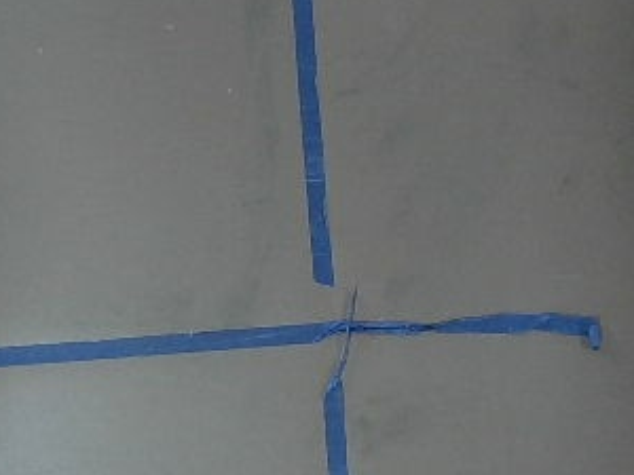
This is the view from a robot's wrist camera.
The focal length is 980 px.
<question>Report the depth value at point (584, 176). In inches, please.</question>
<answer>19.9</answer>
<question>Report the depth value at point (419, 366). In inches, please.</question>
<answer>19.8</answer>
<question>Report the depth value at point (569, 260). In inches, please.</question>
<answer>19.9</answer>
